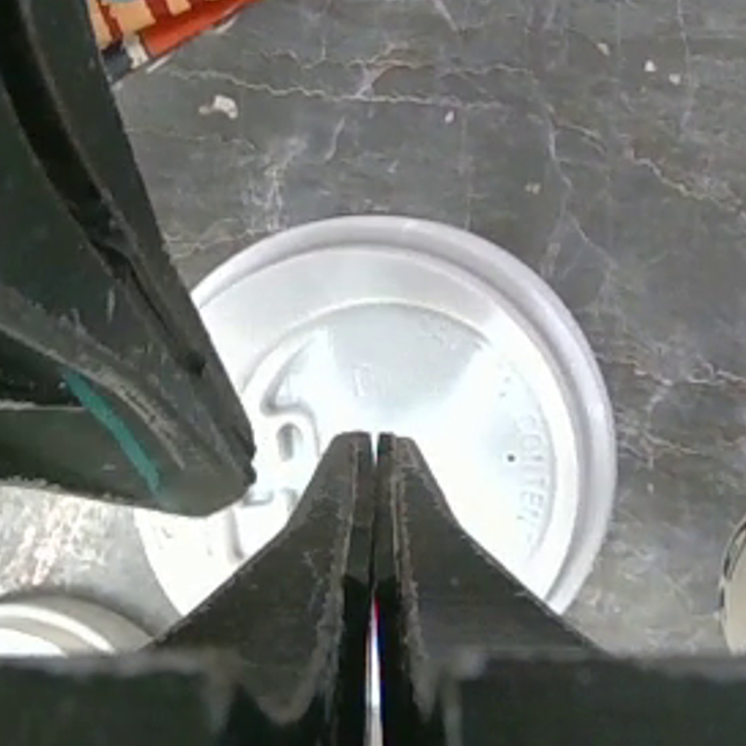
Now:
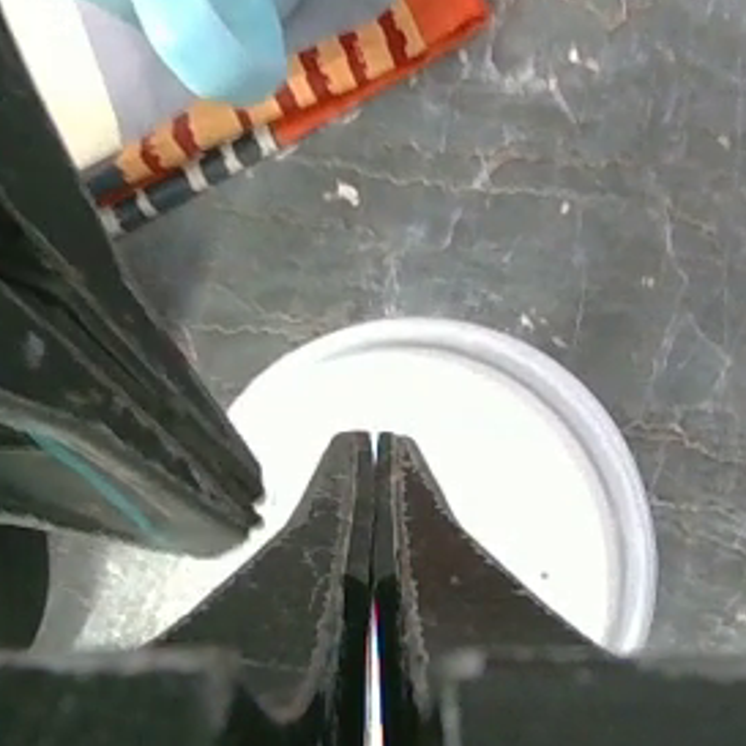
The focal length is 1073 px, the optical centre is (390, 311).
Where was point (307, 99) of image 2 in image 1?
[180, 6]
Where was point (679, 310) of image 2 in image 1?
[564, 215]
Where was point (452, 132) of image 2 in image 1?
[332, 40]
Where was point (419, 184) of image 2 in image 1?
[299, 94]
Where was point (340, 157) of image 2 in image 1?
[215, 68]
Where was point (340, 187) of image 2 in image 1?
[216, 99]
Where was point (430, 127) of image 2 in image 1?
[309, 35]
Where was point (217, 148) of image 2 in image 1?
hidden
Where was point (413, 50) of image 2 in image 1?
out of view
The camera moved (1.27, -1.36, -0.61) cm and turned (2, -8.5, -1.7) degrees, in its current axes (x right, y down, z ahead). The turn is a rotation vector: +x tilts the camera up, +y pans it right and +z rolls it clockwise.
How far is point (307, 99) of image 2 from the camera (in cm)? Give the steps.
Same point in image 1: (180, 6)
Lens distortion: small
Without the rotation = (180, 6) rotated by (-2, 8.5, 1.7) degrees = (351, 47)
Shift in y = 47 - 99 = -52 px
Pixels from centre = 47 - 311 = -264 px
Depth = (focal length * move down - pixels from centre * move ahead) / shift = (1073 * (-1.36) - (-264) * (-0.61)) / (-52) = (-1459.28 - 161.04) / (-52) = -1620.32 / (-52) = 31.2 cm
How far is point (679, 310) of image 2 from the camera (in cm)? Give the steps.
Same point in image 1: (564, 215)
Lens distortion: small
Without the rotation = (564, 215) rotated by (-2, 8.5, 1.7) degrees = (734, 258)
Shift in x = 734 - 679 = 55 px
Pixels from centre = 734 - 390 = 344 px
Depth = (focal length * move right - pixels from centre * move ahead) / shift = (1073 * 1.27 - 344 * (-0.61)) / 55 = (1362.71 - (-209.84)) / 55 = 1572.55 / 55 = 28.6 cm
